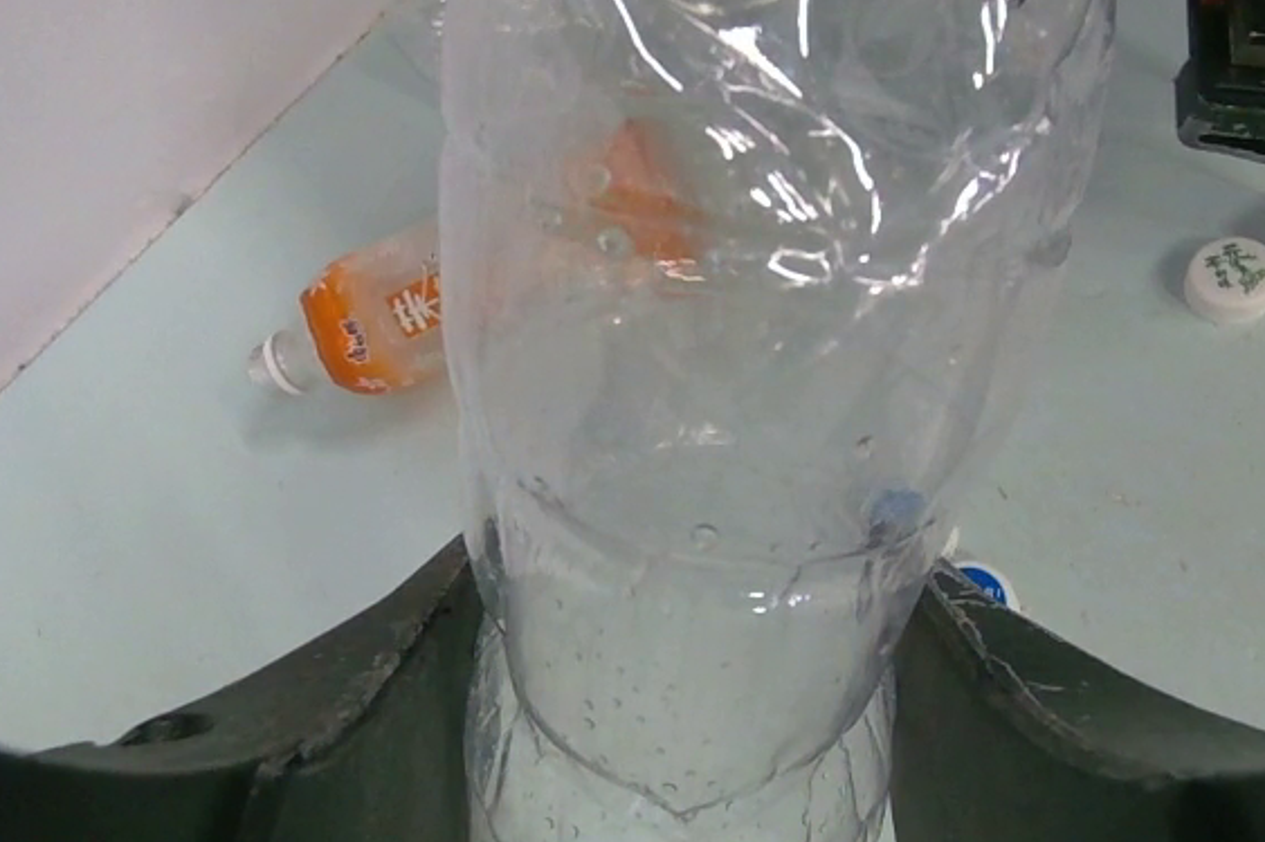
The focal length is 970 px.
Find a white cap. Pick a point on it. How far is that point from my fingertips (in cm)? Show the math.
Where the fingertips would meet: pixel (698, 539), depth ≈ 14.9 cm
White cap: pixel (1234, 275), depth ≈ 33.7 cm
Forward = object depth − fingertip depth = 33.7 − 14.9 = 18.8 cm
Right of the fingertips ≈ 18.5 cm
Down from the fingertips ≈ -7.0 cm
Distance = √(forward² + right² + down²) = √(18.8² + 18.5² + (-7.0)²) = 27.3 cm
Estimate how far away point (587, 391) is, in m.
0.137
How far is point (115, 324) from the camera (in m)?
0.564
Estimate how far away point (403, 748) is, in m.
0.086
